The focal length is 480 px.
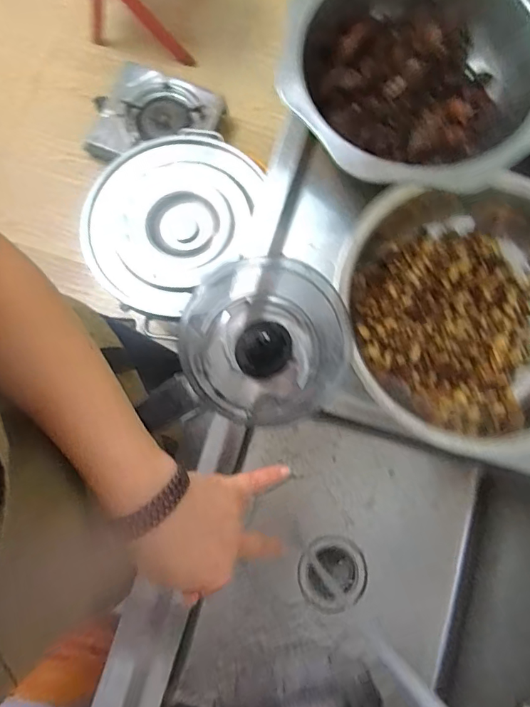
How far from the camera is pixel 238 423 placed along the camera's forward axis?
1.916 ft

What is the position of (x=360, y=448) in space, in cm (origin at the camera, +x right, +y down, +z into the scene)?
(16.6, 16.1, 82.8)

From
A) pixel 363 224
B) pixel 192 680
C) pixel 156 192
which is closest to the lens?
pixel 363 224

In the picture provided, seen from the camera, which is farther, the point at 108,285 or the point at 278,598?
the point at 108,285

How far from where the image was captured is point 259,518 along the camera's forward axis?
842mm

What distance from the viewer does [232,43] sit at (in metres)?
1.534

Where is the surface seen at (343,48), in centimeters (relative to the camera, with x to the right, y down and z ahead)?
(10.3, -40.1, 59.6)

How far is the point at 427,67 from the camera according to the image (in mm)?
595

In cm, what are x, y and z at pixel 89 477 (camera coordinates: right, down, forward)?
(-11.6, 8.1, 32.3)

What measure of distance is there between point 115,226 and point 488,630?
99.8 centimetres

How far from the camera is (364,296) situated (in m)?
0.587

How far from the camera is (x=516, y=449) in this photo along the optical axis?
502mm

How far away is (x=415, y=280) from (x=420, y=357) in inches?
3.90

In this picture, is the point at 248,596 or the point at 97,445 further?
the point at 248,596

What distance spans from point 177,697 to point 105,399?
68.2cm

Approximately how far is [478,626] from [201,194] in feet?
3.010

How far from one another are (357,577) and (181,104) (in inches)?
52.51

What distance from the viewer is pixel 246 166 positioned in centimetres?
102.4

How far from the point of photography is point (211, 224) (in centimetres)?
101.9

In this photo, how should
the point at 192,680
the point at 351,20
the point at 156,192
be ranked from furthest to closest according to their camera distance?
the point at 156,192 → the point at 192,680 → the point at 351,20

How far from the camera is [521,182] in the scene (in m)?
0.538

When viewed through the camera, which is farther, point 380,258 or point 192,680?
point 192,680

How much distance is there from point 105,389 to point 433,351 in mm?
407
